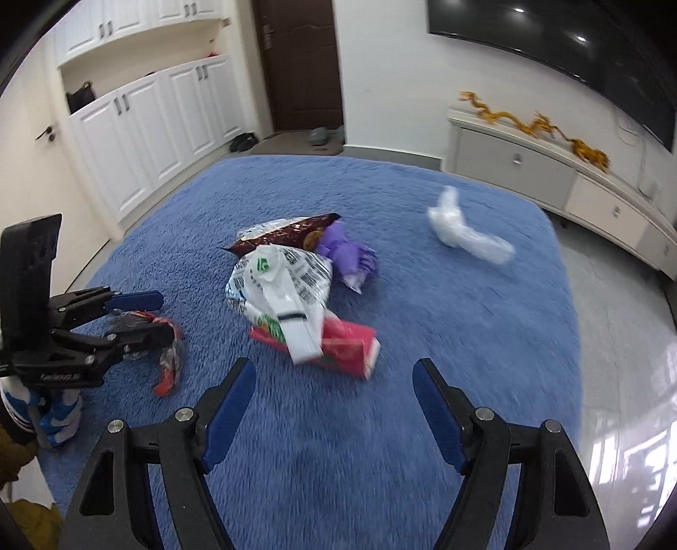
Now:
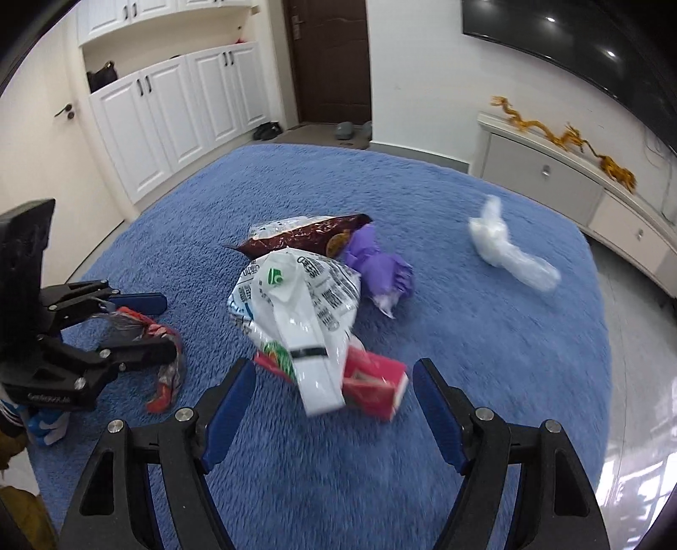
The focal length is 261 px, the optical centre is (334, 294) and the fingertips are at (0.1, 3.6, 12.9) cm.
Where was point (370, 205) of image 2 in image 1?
[341, 205]
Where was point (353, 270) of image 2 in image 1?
[325, 257]
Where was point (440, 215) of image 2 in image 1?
[404, 208]
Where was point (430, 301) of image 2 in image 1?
[395, 280]
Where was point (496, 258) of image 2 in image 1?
[452, 239]
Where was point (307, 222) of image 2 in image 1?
[286, 223]
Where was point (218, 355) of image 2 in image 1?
[218, 341]
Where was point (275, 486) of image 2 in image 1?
[274, 446]
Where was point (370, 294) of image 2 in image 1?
[340, 276]
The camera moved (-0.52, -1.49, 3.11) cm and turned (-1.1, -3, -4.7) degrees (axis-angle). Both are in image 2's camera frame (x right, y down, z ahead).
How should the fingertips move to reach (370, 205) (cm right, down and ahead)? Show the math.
Match in image 1: (341, 205)
Lens distortion: small
Without the rotation = (341, 205) rotated by (1.1, 3, 4.7) degrees = (362, 200)
Disparity in x = 362 − 370 = -8 px, too small to triangulate
Depth by eye ≈ 24.0 cm
Right of the camera ≈ 3.5 cm
Down from the camera ≈ -8.5 cm
From the fingertips = (right, down, depth) − fingertips = (3.5, -8.5, 24.0) − (0.1, 3.6, 12.9) = (3.4, -12.1, 11.1) cm
If I closed now, would that point be between the fingertips? no
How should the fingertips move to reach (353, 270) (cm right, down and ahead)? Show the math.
Match in image 1: (325, 257)
Lens distortion: small
Without the rotation = (325, 257) rotated by (1.1, 3, 4.7) degrees = (342, 252)
Disparity in y = 252 − 270 = -18 px
Pixels from centre = 252 − 294 = -42 px
Depth = (focal length × move down − pixels from centre × move ahead) ÷ disparity = (261 × (-1.49) − (-42) × 3.11) ÷ (-18) = (-388.89 − (-130.62)) ÷ (-18) = -258.27 ÷ (-18) = 14.3 cm
Right of the camera = (x − centre x) × depth ÷ focal length = (353 − 334) × 14.3 ÷ 261 = 1.0 cm
Down from the camera = (y − centre y) × depth ÷ focal length = (270 − 294) × 14.3 ÷ 261 = -1.3 cm
From the fingertips = (right, down, depth) − fingertips = (1.0, -1.3, 14.3) − (0.1, 3.6, 12.9) = (0.9, -4.9, 1.4) cm
If I closed now, would that point be between the fingertips? no
